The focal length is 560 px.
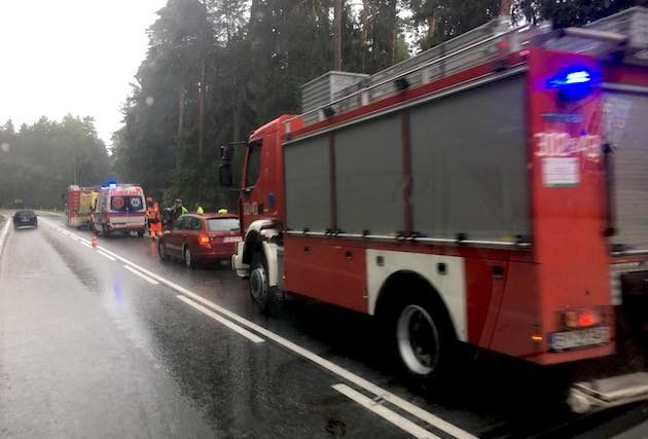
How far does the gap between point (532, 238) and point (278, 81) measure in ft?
73.5

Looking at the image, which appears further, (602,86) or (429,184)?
(429,184)

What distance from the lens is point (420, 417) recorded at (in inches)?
169

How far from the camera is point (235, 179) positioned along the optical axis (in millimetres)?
10031

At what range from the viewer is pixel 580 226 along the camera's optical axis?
3816mm

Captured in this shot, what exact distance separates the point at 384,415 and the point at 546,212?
1970 millimetres

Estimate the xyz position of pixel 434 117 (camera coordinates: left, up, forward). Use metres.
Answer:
(-0.92, 0.85, 4.66)

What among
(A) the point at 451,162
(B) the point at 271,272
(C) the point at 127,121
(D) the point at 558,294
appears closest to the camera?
(D) the point at 558,294

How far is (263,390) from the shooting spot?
16.5 ft

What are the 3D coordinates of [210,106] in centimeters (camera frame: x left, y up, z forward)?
(731, 728, 3603)

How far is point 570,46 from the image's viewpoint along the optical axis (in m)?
3.90

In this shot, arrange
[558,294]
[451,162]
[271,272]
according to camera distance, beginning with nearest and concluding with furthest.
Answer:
[558,294] < [451,162] < [271,272]

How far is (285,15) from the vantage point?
25562 millimetres

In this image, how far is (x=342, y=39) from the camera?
2402 cm

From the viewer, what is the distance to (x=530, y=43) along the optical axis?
3.80 meters

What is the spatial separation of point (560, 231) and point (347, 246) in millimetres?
2611

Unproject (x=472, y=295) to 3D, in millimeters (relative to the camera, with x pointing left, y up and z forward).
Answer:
(-1120, -573, 4219)

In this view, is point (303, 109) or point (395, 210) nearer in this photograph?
point (395, 210)

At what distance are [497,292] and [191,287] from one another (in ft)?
27.1

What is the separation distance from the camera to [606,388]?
3.67m

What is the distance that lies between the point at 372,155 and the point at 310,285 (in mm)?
2044

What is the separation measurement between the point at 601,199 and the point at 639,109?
81 centimetres

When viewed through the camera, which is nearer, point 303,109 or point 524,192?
point 524,192
